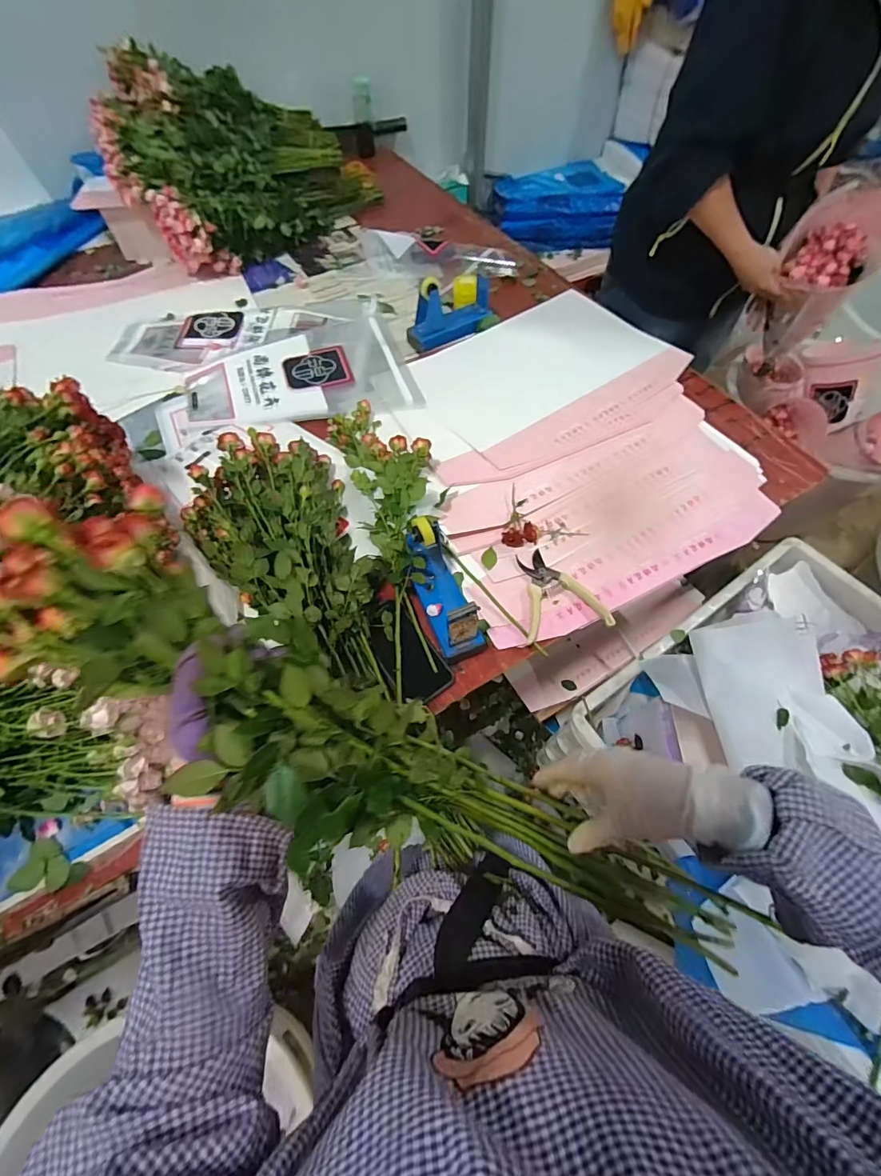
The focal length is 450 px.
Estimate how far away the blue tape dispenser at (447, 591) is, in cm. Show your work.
Edge pixels: (413, 521), (470, 656)
Physical size across the line of sight ≈ 20.9 cm
Size in the image = √((470 - 413)² + (656 - 521)²) = 147 px
Distance from the camera = focal length · physical size / size in the image = 450 · 20.9 / 147 = 64.0 cm
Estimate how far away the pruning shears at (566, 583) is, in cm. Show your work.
Edge pixels: (517, 556), (537, 642)
Physical size across the line of sight ≈ 13.5 cm
Size in the image = √((537 - 517)² + (642 - 556)²) = 88 px
Distance from the camera = focal length · physical size / size in the image = 450 · 13.5 / 88 = 69.0 cm
